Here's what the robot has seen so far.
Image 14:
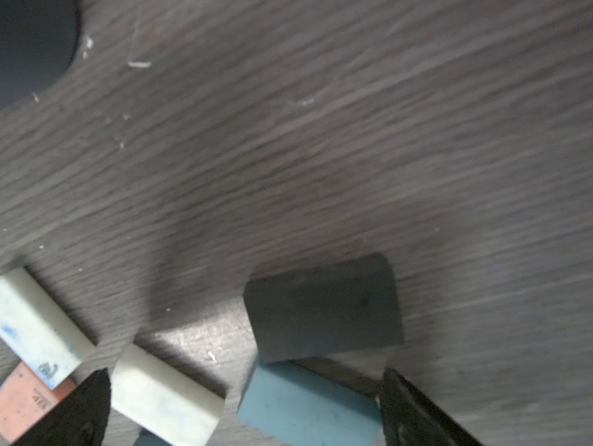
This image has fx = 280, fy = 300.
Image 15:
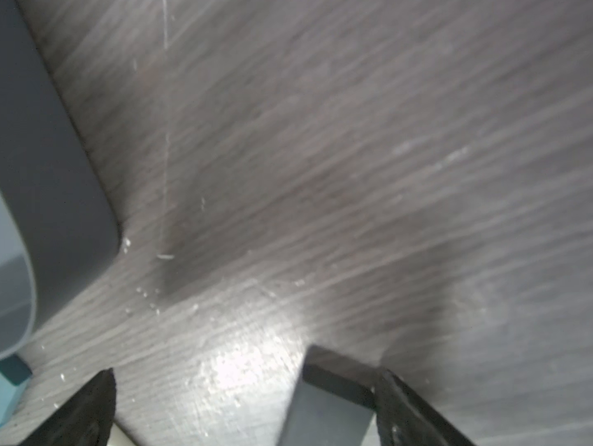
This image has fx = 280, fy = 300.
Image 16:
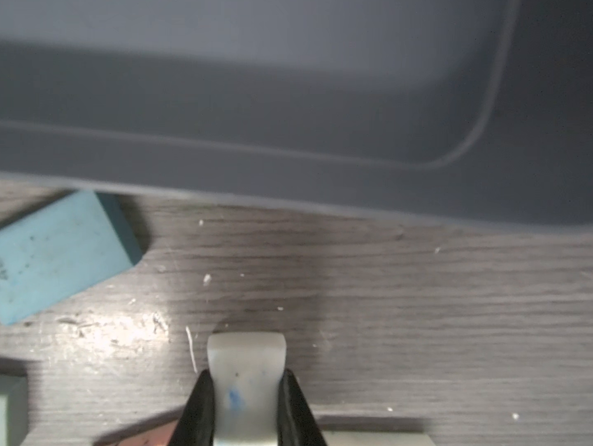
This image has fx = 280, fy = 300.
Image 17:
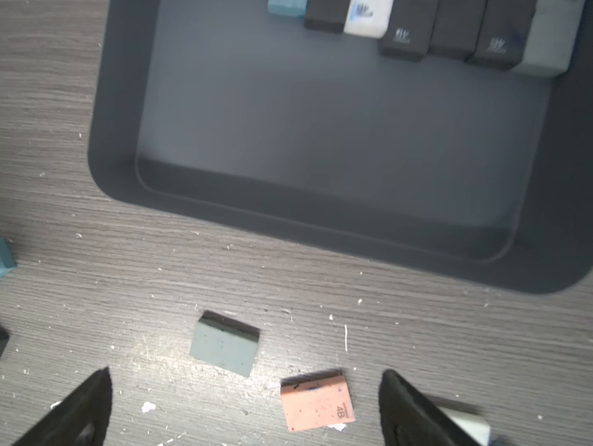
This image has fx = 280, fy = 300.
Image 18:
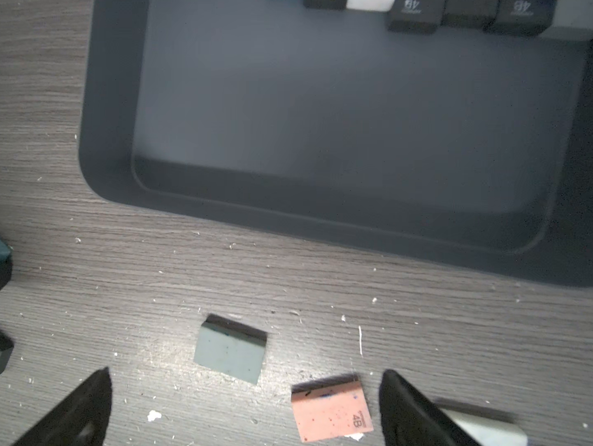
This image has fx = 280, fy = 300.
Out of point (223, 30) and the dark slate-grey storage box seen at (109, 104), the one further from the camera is point (223, 30).
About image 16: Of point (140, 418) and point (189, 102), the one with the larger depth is point (140, 418).
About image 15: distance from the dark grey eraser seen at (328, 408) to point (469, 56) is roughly 109 millimeters
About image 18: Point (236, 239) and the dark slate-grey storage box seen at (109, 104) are 108 millimeters apart.
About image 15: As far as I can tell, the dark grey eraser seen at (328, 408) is 102 millimeters from the camera.
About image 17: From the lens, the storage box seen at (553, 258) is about 172 millimeters away.
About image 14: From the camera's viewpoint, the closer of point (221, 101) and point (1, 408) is point (221, 101).
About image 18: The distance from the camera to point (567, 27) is 162 millimeters.
